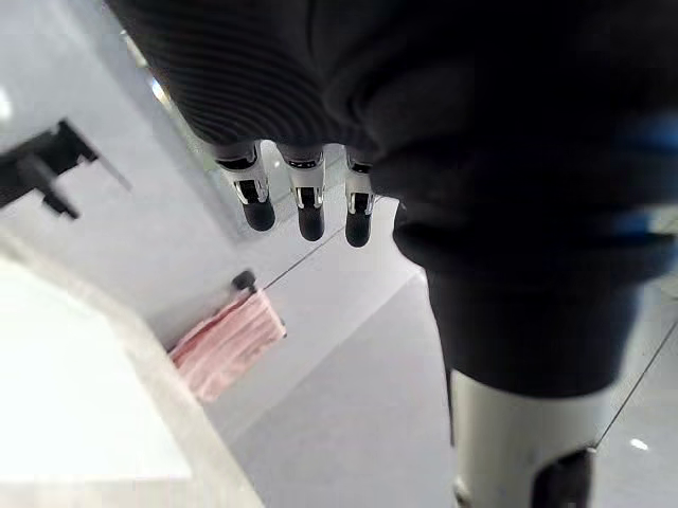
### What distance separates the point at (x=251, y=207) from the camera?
Around 163 millimetres.

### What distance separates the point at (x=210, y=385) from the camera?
Around 922 millimetres.

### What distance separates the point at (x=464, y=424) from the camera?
Around 64 millimetres.

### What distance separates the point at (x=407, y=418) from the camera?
Around 1099 millimetres.

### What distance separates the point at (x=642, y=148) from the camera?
Around 42 millimetres.

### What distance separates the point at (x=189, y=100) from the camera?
Around 78 millimetres.

